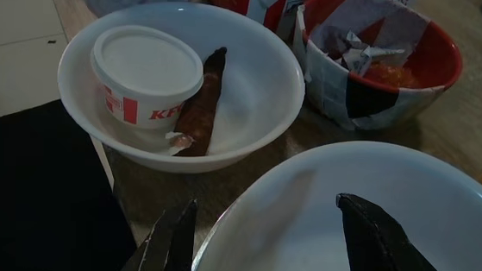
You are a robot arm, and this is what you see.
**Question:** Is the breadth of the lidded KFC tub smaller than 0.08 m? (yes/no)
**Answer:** yes

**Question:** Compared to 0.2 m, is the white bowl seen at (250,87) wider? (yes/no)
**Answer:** no

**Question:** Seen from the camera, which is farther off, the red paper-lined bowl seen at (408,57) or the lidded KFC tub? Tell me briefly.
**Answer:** The more distant is the red paper-lined bowl.

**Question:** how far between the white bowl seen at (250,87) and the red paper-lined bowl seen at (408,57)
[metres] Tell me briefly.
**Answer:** Straight line: 0.137 m.

